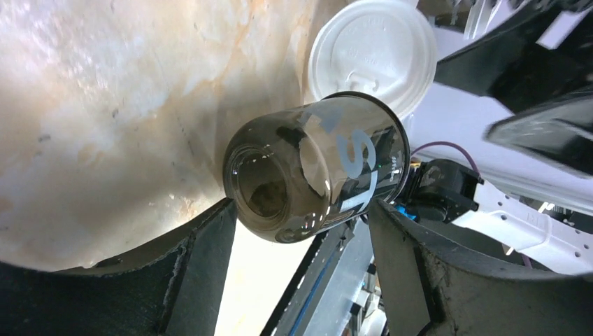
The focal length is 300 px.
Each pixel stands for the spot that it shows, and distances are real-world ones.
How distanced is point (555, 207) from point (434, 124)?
13.84 inches

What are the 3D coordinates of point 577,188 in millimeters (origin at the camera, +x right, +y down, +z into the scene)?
(642, 48, 695)

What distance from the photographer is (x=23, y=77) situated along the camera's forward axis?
81 mm

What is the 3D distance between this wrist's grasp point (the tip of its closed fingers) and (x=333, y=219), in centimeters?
1.7

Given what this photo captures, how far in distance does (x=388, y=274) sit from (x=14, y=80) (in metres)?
0.13

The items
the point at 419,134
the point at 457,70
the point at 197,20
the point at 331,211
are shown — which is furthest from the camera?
the point at 419,134

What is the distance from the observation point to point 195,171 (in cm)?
15.0

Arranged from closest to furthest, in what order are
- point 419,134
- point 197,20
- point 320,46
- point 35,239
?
point 35,239, point 197,20, point 320,46, point 419,134

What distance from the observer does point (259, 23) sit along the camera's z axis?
0.16 metres

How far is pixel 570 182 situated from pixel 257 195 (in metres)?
0.85

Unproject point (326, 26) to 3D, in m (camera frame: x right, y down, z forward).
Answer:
(0.017, -0.096, 0.204)

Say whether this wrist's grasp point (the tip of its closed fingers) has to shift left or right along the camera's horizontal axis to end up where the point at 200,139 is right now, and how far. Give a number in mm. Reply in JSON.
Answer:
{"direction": "left", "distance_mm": 49}

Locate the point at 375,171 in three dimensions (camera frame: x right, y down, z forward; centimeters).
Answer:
(4.1, 0.2, 16.7)

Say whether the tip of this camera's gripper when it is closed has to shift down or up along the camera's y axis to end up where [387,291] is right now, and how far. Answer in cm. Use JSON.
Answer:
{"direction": "down", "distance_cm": 2.9}

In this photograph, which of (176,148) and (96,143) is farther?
(176,148)

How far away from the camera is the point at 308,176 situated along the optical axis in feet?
0.45

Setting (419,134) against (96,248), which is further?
(419,134)

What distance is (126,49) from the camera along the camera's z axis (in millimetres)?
102

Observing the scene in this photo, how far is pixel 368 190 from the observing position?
16.7cm

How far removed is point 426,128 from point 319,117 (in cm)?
70.2

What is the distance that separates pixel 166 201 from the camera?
0.456 feet

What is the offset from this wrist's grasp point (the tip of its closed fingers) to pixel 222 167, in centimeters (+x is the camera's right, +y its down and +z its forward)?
(-4.1, -2.0, 0.9)

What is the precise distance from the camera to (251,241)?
224 mm

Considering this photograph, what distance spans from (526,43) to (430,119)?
1.800ft

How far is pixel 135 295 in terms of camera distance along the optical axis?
0.06 meters

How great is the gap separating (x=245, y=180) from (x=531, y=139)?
171 mm

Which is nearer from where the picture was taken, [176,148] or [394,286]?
[394,286]
